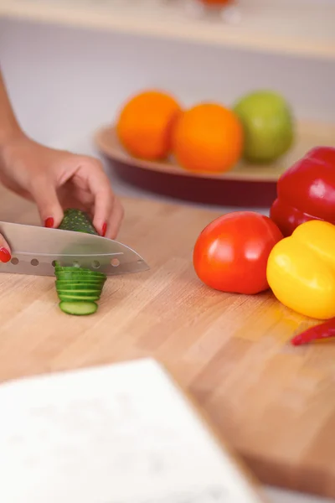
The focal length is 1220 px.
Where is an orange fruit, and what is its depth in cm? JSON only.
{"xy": [208, 138], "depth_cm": 124.9}
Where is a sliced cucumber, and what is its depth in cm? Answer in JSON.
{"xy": [77, 270], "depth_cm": 102.4}
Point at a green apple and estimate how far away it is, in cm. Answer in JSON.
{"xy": [265, 126], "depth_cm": 128.7}
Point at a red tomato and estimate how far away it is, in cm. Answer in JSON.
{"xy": [236, 252], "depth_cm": 102.9}
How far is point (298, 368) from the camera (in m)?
0.941
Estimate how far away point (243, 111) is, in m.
1.301
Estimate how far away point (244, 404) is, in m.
0.896
